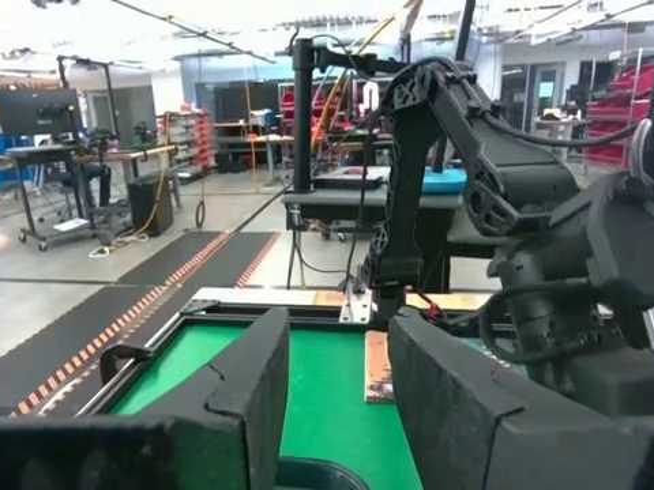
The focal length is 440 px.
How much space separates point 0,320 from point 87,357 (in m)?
0.946

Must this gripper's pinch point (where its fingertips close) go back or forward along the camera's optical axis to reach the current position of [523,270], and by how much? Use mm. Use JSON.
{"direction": "forward", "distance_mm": 213}

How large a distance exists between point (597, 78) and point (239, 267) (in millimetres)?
4712

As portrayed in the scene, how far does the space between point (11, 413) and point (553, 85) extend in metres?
5.872

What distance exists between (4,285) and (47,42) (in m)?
3.266

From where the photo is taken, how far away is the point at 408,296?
796mm

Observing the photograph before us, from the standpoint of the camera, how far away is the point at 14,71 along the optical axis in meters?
4.940

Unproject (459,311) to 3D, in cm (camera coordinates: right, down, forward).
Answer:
(23.0, 11.6, 78.6)

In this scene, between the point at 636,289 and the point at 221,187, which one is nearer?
the point at 636,289

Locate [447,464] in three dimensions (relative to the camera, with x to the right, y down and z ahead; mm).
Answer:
(20, 37, 74)

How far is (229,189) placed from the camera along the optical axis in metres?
5.894

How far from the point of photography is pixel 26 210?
164.34 inches

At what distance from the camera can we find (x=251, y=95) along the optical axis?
18.236ft

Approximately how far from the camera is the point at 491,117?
0.411 m

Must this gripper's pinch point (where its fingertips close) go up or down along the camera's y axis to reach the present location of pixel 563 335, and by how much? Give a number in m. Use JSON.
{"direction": "down", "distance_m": 0.041}

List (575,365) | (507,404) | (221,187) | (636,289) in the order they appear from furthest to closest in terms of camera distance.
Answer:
(221,187) → (575,365) → (636,289) → (507,404)

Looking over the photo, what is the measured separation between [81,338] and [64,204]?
292.4 centimetres

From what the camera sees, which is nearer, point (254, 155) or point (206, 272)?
point (206, 272)

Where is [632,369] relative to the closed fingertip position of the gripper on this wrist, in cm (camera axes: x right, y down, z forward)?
(17.1, 5.1, 15.1)

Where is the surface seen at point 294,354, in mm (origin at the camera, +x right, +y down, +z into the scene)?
(-51, 171, 685)

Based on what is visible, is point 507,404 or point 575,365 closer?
point 507,404

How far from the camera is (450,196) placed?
43.05 inches

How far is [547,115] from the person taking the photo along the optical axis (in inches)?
205.71

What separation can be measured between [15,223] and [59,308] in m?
2.747

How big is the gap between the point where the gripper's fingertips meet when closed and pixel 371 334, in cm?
61.8

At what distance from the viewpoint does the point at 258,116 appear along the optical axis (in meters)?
5.638

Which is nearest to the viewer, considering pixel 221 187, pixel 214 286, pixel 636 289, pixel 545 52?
pixel 636 289
